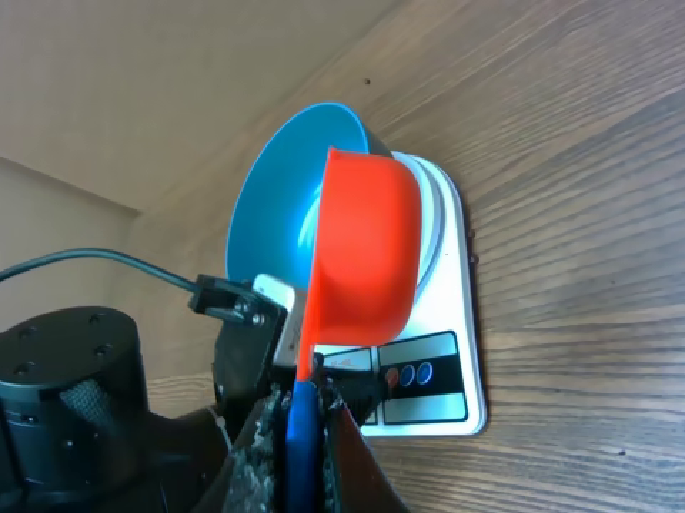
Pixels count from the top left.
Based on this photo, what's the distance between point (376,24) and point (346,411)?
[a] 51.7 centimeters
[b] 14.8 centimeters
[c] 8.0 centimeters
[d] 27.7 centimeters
[a]
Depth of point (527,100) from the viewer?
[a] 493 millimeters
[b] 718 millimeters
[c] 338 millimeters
[c]
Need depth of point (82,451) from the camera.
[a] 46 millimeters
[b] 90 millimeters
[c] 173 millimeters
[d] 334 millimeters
[c]
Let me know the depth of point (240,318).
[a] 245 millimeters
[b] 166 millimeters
[a]
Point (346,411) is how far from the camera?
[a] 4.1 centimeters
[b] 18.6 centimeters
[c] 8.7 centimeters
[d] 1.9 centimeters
[c]
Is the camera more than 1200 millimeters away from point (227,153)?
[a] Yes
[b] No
[b]
